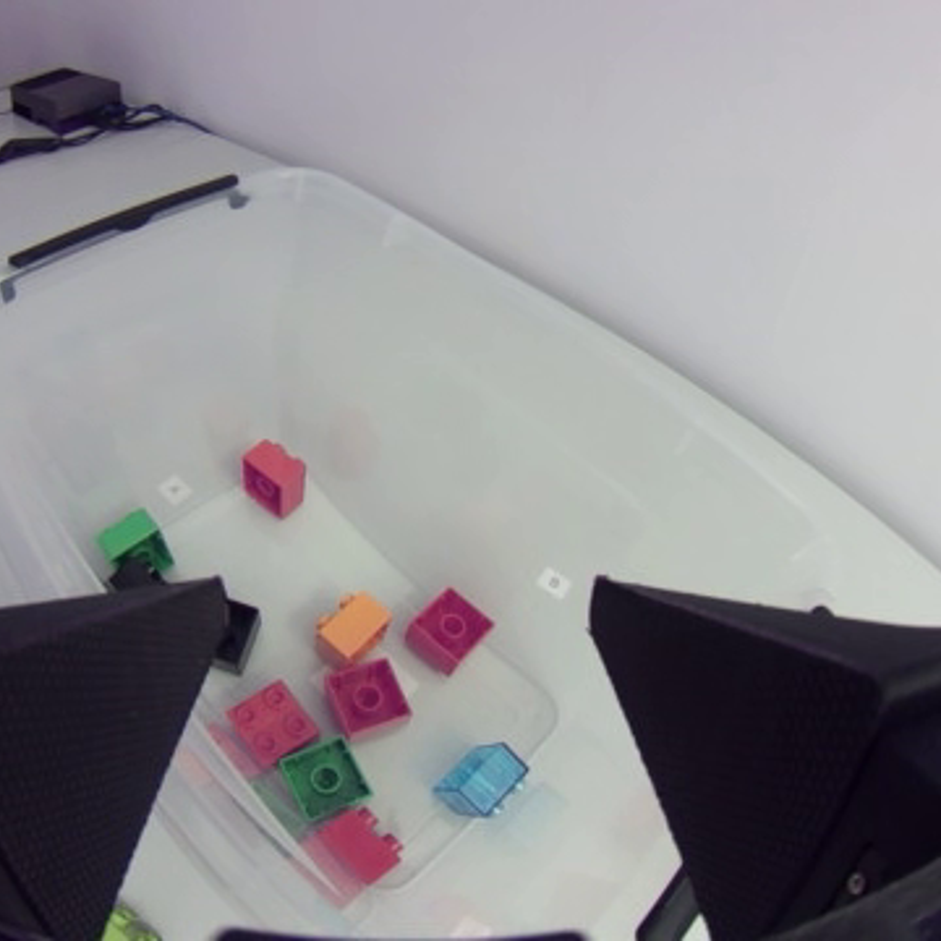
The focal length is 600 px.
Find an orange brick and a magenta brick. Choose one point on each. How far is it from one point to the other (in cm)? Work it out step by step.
Orange brick: at (354, 626), depth ≈ 27.3 cm
Magenta brick: at (448, 628), depth ≈ 29.3 cm
Offset across the image ≈ 4.6 cm
Depth offset = 29.3 - 27.3 = 2.0 cm
Total distance = √(offset across the image² + depth offset²) = √(4.6² + 2.0²) = 5.0 cm
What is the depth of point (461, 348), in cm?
23.6
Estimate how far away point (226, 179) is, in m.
0.234
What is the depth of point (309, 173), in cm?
25.0
